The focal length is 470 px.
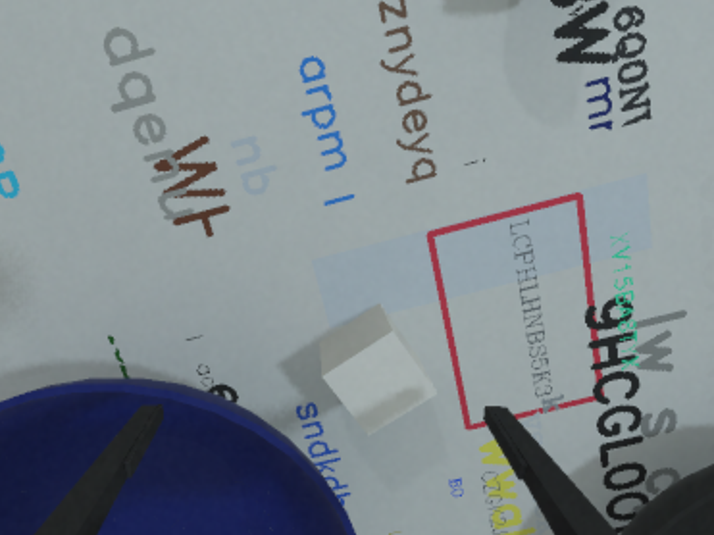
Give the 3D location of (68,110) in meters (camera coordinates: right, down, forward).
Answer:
(-0.112, -0.059, 0.172)

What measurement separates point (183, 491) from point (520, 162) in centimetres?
20.9

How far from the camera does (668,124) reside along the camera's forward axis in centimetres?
20.0

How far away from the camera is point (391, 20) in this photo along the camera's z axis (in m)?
0.178

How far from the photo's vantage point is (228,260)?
193 mm

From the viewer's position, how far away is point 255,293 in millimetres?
198

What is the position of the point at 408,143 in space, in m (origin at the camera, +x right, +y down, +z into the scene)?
(0.019, -0.048, 0.190)

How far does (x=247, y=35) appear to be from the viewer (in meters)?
0.173

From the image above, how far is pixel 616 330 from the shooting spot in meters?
0.221

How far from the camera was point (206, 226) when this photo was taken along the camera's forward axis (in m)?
0.188

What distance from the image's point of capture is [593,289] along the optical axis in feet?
0.703
